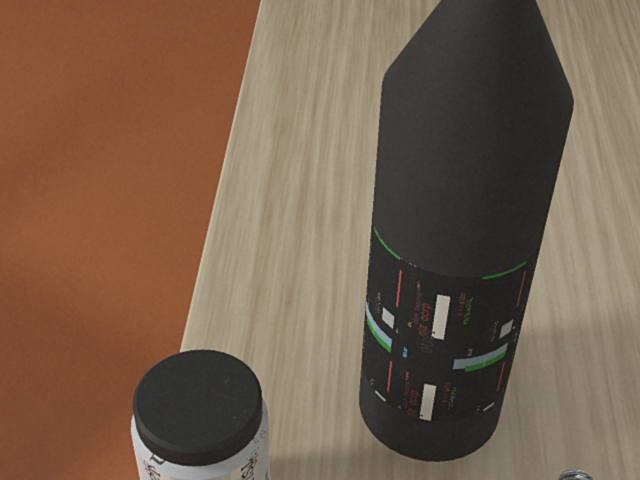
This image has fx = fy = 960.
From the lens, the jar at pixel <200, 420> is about 0.454 meters away.
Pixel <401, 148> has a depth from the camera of 0.433 meters.
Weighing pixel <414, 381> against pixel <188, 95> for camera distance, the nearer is pixel <414, 381>.
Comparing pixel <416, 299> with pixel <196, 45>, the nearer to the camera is pixel <416, 299>.
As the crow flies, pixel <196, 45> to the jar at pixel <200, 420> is 2.071 meters.
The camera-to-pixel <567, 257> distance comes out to 0.699 meters.
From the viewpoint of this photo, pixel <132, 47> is 2.414 meters away.
